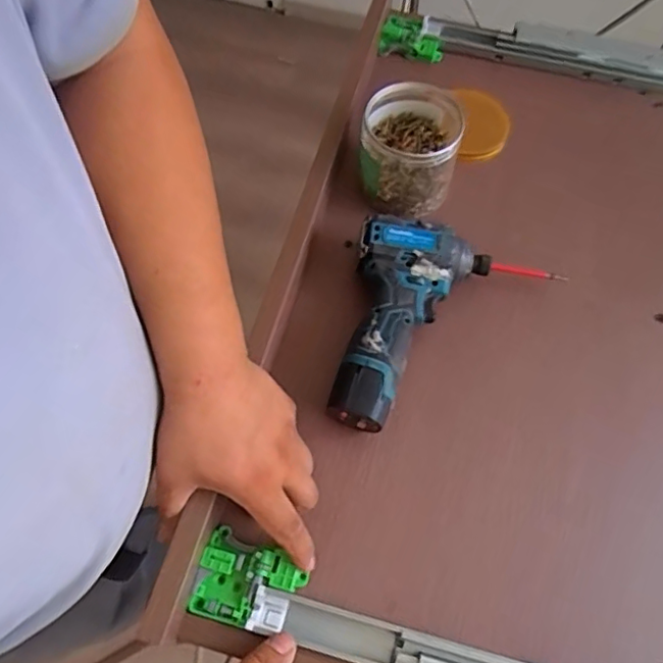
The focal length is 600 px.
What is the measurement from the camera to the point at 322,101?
199.4 cm

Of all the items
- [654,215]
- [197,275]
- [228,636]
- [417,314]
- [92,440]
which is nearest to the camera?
[92,440]

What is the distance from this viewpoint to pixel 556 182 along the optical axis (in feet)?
2.760

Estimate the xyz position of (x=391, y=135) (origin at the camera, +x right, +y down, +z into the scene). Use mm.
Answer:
(65, -215, 642)

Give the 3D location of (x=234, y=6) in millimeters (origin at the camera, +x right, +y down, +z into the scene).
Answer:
(-371, -1240, 2229)

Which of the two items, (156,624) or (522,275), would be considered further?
(522,275)

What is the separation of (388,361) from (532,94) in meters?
0.493

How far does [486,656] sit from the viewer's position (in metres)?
0.439

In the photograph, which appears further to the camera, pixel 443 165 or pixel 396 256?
pixel 443 165

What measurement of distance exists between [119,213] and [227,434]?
166 millimetres

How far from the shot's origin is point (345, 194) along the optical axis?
2.145ft

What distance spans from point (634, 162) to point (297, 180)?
1320mm

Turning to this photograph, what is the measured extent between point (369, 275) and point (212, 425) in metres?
0.217

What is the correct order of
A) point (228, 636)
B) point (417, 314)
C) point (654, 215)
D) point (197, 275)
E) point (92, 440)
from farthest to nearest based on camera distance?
point (654, 215) > point (417, 314) > point (228, 636) > point (197, 275) > point (92, 440)

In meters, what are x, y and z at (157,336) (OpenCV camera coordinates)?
(-0.120, 0.002, 0.419)

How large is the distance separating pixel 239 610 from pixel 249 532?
0.186 ft

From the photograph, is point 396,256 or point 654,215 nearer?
point 396,256

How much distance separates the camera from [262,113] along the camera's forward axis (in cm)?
205.5

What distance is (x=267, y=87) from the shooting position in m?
2.113

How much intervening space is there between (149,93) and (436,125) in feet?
1.140

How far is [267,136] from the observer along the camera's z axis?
2011 mm

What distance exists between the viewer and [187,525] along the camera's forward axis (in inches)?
17.65

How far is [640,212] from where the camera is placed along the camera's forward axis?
789mm
